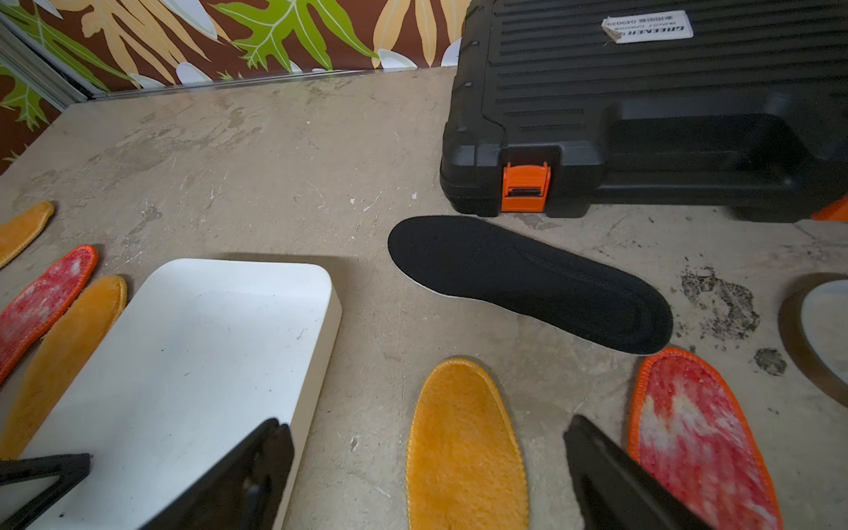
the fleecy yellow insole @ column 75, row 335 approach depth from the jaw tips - 17.2 cm
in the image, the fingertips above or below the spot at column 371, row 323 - below
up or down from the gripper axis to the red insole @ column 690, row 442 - down
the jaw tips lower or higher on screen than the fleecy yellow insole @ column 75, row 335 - lower
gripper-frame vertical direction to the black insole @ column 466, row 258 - down
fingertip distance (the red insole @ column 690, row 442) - 20.4 cm
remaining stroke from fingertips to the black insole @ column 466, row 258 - 18.5 cm
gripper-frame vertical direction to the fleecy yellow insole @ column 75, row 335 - down
